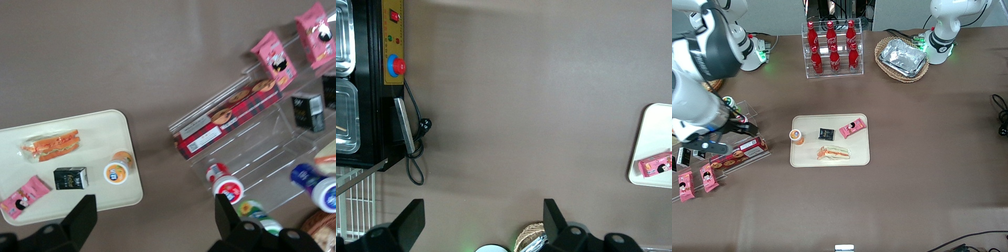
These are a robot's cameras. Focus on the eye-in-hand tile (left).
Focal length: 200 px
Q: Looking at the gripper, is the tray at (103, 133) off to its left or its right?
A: left
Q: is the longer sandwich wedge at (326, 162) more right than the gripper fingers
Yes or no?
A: Yes.
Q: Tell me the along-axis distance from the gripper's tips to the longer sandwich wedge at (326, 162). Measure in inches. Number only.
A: 8.4
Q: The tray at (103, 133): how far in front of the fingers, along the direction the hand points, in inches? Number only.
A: 14.1
